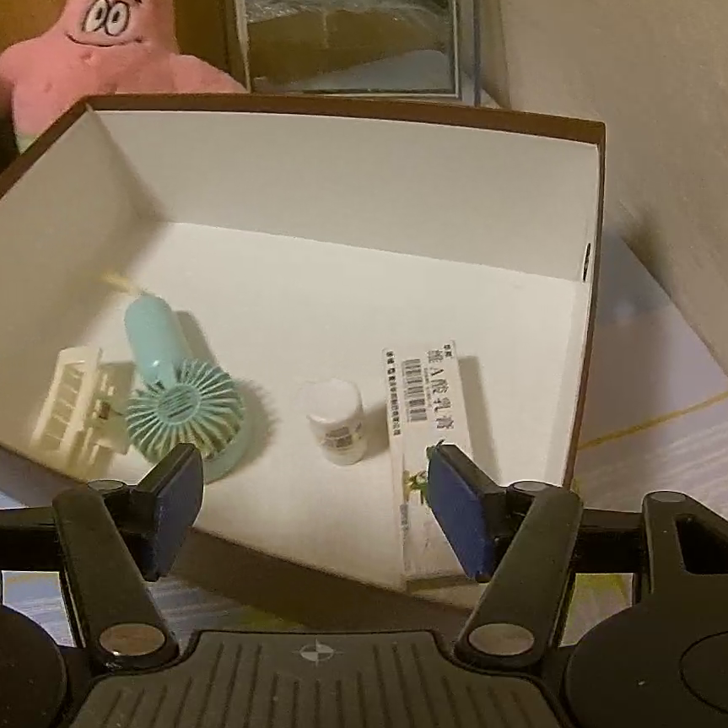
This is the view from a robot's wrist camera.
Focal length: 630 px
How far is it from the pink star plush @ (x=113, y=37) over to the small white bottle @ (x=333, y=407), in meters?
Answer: approximately 0.325 m
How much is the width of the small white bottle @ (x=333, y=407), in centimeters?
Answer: approximately 2.5 cm
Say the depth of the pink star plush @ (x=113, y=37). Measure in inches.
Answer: approximately 16.7 in
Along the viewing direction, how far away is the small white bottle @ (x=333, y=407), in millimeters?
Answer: approximately 288 mm
